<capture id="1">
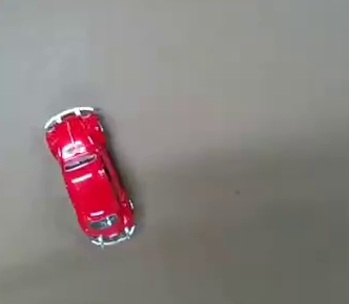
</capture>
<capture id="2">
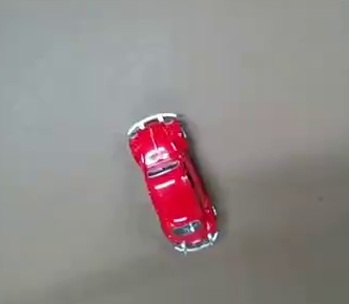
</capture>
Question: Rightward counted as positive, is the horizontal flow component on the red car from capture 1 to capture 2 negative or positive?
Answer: positive

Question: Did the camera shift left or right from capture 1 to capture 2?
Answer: left

